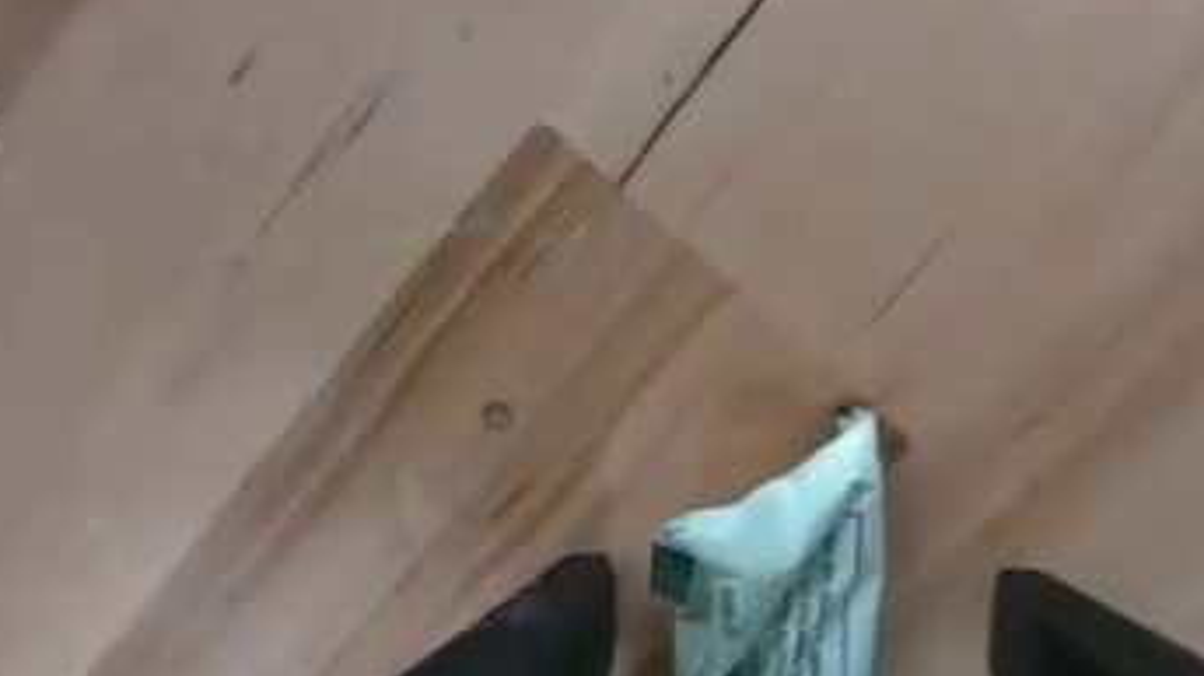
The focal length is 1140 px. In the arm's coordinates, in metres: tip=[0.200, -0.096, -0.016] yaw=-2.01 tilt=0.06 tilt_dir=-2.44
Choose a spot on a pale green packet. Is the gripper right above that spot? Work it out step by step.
Pale green packet: at (768, 562)
Spot straight below the gripper: (816, 626)
Gap right in the image ≈ -0.006 m
Gap up in the image ≈ 0.015 m
Image right, in the arm's axes = (cos(yaw), sin(yaw)) = (cos(-2.01), sin(-2.01)) = (-0.425, -0.905)
Image up, in the arm's axes = (-sin(yaw), cos(yaw)) = (0.905, -0.425)
Move = gap right × image right + gap up × image up = -0.006 × (-0.425, -0.905) + 0.015 × (0.905, -0.425) = (0.016, -0.001) m
Goal = tip + move = (0.200, -0.096) + (0.016, -0.001) = (0.216, -0.097) m
Distance to move = √(0.016² + (-0.001)²) = 0.016 m
Lined up (within 0.02 m)? 0.016 < 0.02, so yes
